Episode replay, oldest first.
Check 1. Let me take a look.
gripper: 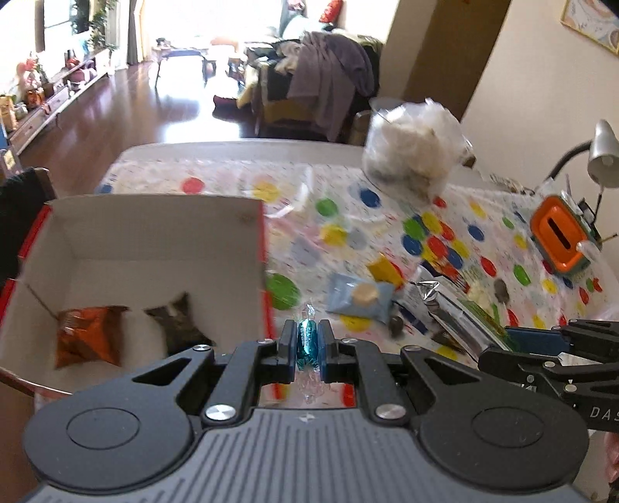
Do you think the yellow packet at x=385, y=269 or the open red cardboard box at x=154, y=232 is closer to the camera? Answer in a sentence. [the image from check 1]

The open red cardboard box is closer.

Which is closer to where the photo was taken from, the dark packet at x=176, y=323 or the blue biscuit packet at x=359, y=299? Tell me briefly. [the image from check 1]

The dark packet, it seems.

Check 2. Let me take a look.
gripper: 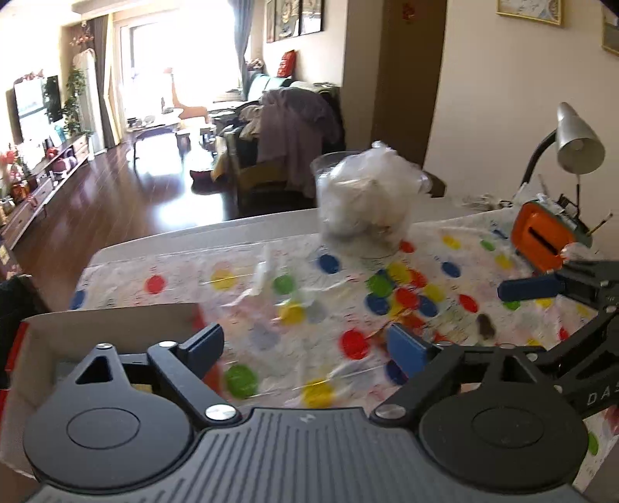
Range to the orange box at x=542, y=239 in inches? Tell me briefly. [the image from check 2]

Looks like 19.7 inches.

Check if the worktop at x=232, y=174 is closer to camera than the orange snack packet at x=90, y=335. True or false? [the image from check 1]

false

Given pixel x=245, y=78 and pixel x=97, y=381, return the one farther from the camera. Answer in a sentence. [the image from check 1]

Pixel x=245, y=78 lies farther out.

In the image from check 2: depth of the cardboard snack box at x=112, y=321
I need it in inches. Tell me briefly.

11.6 inches from the camera.

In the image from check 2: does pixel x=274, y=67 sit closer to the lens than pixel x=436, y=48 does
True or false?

false

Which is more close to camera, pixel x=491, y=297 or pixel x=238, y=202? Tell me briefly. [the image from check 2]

Looks like pixel x=491, y=297.

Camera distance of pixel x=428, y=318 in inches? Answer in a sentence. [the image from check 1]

That's 14.3 inches.

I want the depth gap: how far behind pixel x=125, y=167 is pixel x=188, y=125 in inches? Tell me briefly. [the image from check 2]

Just about 25.4 inches.

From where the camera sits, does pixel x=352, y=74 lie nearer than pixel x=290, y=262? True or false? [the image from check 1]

false

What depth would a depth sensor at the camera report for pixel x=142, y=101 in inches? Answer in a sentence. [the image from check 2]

The camera is 136.4 inches from pixel x=142, y=101.

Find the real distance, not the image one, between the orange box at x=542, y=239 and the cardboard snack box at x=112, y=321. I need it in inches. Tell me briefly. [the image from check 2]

Looks like 32.1 inches.

